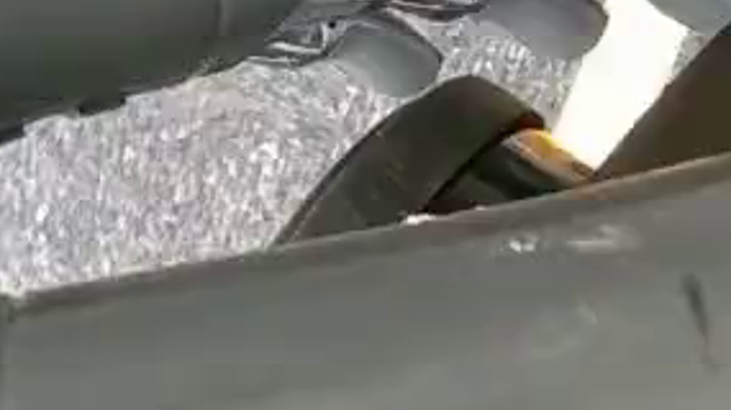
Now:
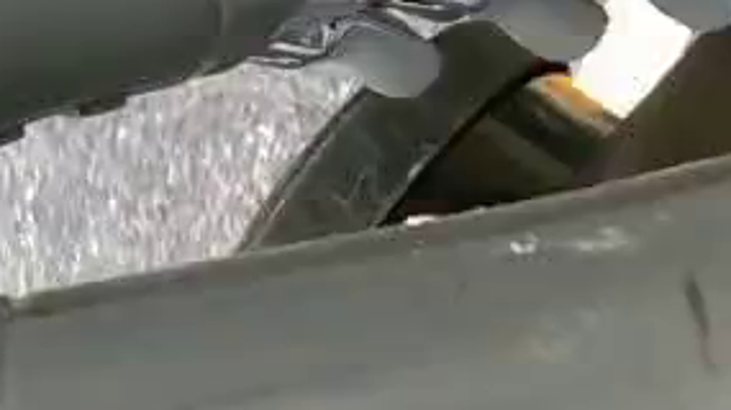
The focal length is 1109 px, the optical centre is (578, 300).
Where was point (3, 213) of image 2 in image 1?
[15, 235]
